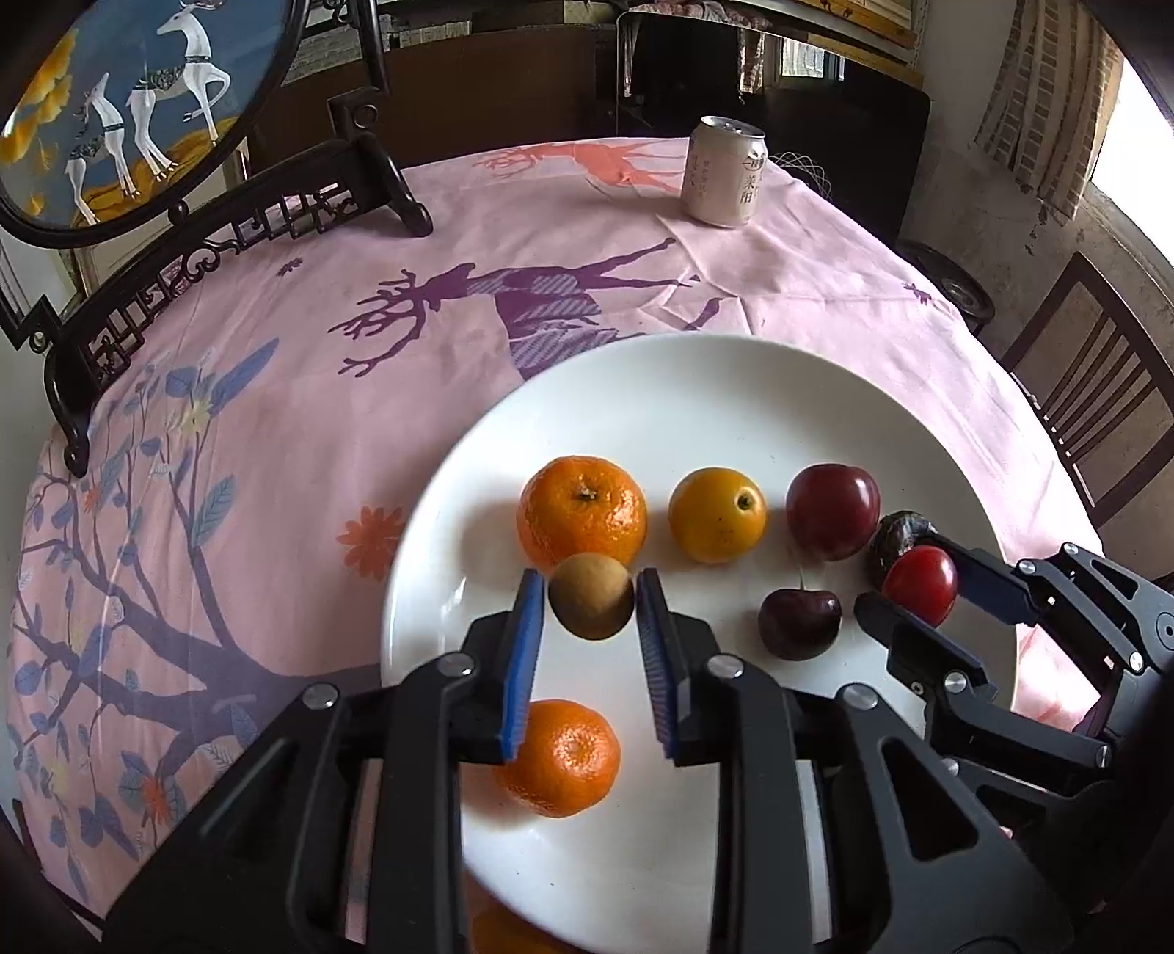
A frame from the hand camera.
If a laser pointer's dot moved from the small brown round fruit at column 591, row 597 to the red plum on a screen displaying this picture, would it travel right or left?
A: right
B: left
=> A
Panning a tight window horizontally from the small brown round fruit at column 591, row 597 toward the red plum: is that a pan to the left or right?
A: right
B: left
=> A
